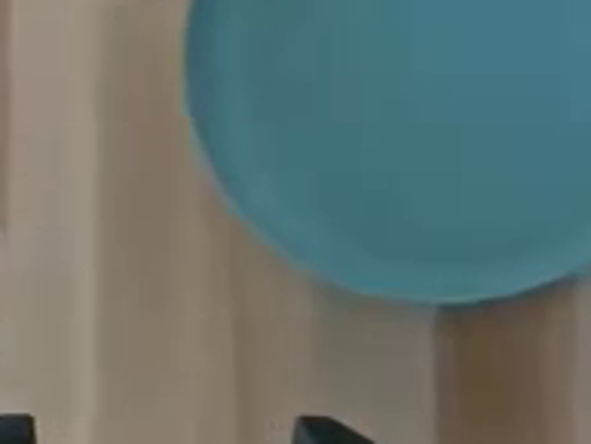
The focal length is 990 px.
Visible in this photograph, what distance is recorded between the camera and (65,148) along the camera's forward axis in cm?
41.5

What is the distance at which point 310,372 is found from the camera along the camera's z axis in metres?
0.372

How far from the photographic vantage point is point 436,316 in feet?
1.181

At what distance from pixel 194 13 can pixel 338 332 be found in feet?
0.432

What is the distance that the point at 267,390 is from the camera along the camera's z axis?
37.6cm

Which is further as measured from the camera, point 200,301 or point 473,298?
point 200,301

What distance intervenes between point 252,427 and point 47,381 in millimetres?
93

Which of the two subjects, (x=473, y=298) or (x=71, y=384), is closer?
(x=473, y=298)

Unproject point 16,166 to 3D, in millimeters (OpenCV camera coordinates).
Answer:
(-122, -24, 422)

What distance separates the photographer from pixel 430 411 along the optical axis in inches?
14.05

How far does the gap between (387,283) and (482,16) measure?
0.097m

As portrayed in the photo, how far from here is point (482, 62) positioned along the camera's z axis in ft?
1.197

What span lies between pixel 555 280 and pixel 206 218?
13.0 centimetres

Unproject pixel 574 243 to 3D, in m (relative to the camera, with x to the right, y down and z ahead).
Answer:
(0.087, 0.008, 0.344)

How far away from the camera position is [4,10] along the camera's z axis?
43.3cm

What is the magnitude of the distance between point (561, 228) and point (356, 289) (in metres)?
0.068

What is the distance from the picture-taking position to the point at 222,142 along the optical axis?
0.382 m

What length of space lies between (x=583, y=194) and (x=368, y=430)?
0.106 meters

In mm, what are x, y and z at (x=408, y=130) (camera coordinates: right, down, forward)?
(38, -32, 370)

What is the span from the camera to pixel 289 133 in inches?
15.06
